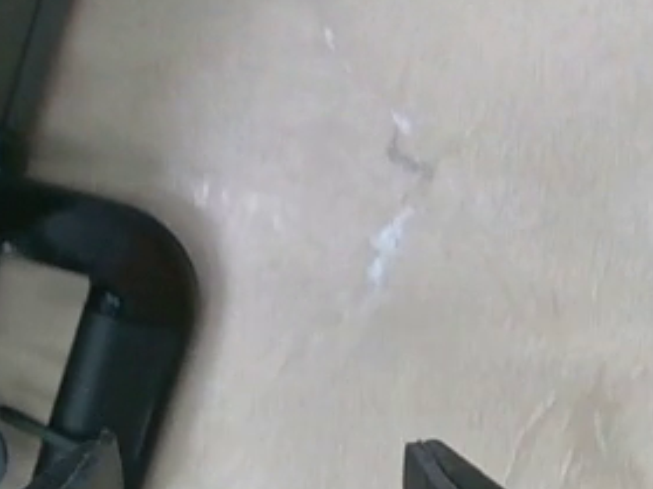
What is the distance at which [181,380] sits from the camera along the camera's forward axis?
256 mm

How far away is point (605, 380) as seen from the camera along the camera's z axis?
0.233 meters

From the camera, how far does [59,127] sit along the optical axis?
0.262 meters

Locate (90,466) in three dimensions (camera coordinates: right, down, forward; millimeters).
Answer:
(-29, 27, 124)

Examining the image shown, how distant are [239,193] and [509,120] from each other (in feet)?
0.220

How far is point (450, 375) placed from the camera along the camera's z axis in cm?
24.1

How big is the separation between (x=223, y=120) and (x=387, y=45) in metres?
0.044

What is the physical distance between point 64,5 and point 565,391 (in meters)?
0.152

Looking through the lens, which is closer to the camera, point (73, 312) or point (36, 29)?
point (36, 29)

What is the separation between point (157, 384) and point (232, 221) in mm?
44

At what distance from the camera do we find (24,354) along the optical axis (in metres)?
0.266

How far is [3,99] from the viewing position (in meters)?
0.237

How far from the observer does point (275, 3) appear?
247 millimetres

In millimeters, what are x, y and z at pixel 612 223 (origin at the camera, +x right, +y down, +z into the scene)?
(64, -5, 231)

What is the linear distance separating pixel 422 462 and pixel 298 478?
0.130 metres

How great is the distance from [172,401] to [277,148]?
0.069 metres

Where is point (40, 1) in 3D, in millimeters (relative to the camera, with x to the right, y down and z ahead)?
(-68, -58, 237)

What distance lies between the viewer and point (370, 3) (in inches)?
9.53

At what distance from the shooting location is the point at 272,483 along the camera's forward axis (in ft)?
0.826
